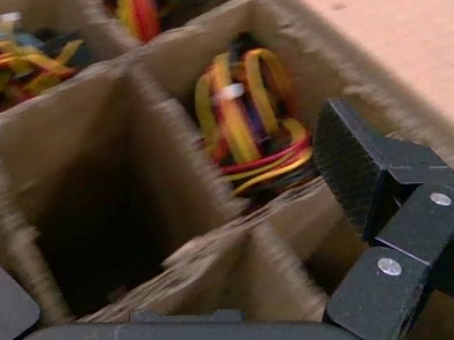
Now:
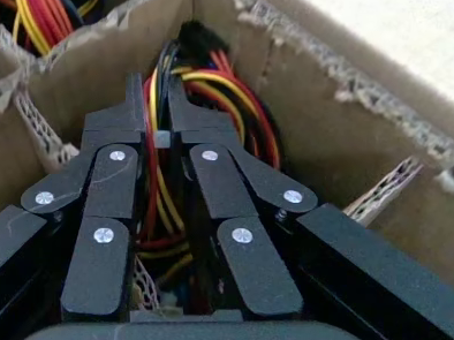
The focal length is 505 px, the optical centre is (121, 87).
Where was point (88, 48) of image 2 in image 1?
[176, 42]
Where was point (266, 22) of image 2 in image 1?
[300, 36]
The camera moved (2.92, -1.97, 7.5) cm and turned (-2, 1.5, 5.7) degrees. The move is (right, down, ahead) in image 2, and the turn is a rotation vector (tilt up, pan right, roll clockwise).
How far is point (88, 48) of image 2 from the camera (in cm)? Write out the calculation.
Match in image 1: (176, 42)
Lens distortion: small
With the camera's turn undone = (176, 42) rotated by (2, -1.5, -5.7) degrees = (157, 20)
Parallax in x = 157 - 88 = 69 px
Pixels from centre = 157 - 121 = 36 px
Depth = (focal length * move right - pixels from centre * move ahead) / parallax = (505 * 2.92 - 36 * 7.5) / 69 = (1474.6 - 270) / 69 = 1204.6 / 69 = 17.5 cm
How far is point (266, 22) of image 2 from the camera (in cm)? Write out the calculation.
Match in image 1: (300, 36)
Lens distortion: small
With the camera's turn undone = (300, 36) rotated by (2, -1.5, -5.7) degrees = (279, 2)
Parallax in y = 2 - 22 = -20 px
Pixels from centre = 2 - 87 = -85 px
Depth = (focal length * move down - pixels from centre * move ahead) / parallax = (505 * (-1.97) - (-85) * 7.5) / (-20) = (-994.85 - (-637.5)) / (-20) = -357.35 / (-20) = 17.9 cm
